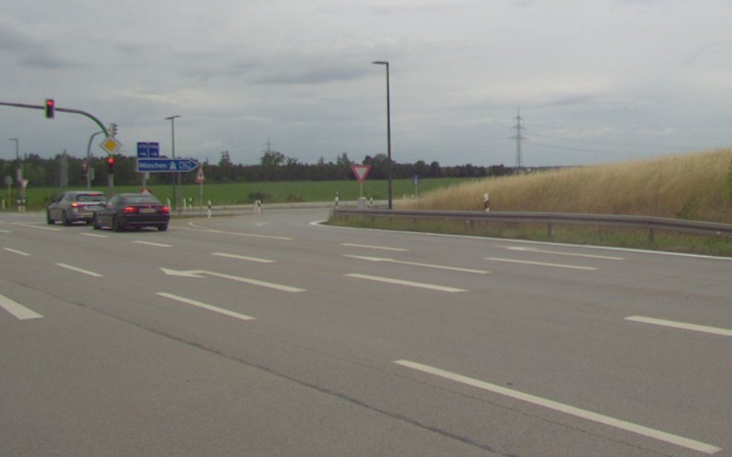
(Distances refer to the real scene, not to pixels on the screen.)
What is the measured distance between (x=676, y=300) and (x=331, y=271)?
262 inches

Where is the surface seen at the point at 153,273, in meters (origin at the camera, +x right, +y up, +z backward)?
(-3.82, -0.79, -14.76)

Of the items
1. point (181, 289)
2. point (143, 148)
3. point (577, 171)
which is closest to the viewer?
point (181, 289)

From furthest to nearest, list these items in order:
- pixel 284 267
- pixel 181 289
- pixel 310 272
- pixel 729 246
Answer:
pixel 729 246, pixel 284 267, pixel 310 272, pixel 181 289

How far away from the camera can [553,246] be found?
65.9 ft

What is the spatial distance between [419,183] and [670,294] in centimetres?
6397

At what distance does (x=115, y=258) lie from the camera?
61.4ft

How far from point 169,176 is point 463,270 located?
3493 centimetres

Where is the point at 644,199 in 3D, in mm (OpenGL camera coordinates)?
(9727, 935, -25022)

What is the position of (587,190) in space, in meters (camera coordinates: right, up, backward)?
(8.48, 1.37, -27.68)

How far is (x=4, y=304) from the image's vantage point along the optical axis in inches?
435

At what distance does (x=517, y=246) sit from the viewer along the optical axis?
20.5 m

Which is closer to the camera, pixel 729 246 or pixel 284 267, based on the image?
pixel 284 267

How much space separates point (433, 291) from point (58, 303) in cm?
501

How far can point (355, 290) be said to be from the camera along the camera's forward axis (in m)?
11.4

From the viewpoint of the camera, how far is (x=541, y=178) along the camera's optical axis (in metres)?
33.5

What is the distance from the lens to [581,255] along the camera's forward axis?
54.8 feet

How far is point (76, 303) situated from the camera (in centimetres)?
1092

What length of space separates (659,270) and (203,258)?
10.2 m

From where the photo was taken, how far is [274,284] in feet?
41.2

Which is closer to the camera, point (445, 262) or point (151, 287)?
point (151, 287)

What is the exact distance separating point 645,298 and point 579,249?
9.11 metres

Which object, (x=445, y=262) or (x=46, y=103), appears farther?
(x=46, y=103)
